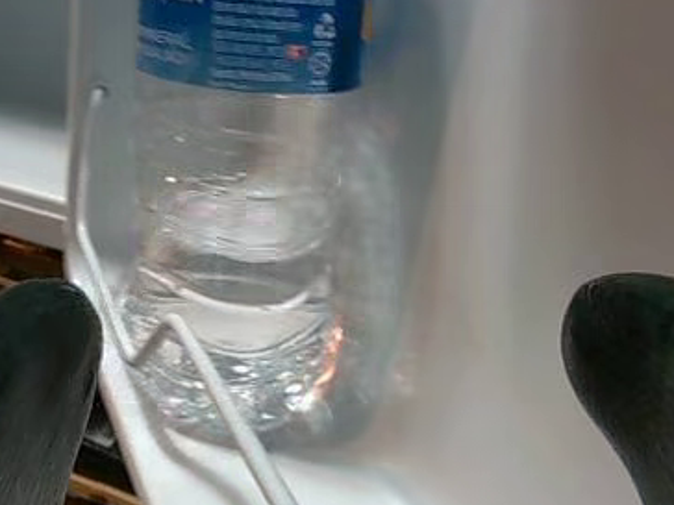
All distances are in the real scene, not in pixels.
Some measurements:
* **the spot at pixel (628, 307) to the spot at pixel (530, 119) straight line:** 8.0 cm
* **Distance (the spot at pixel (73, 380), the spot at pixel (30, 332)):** 1.2 cm
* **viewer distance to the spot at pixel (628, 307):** 9.0 cm
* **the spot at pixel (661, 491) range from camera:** 8.6 cm
